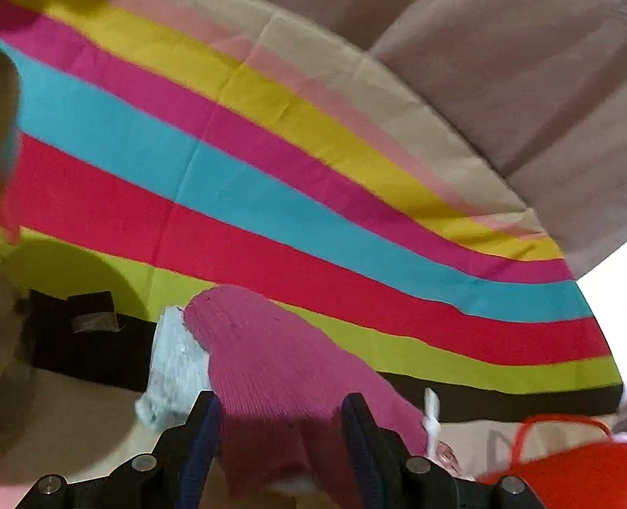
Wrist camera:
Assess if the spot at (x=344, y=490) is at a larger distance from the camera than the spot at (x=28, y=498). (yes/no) Yes
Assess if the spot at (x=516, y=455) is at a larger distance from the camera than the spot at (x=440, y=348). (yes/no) No
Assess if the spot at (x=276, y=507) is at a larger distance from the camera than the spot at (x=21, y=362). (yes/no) Yes
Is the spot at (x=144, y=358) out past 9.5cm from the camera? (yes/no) Yes
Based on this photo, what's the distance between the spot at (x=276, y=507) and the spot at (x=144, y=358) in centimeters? 11.1cm
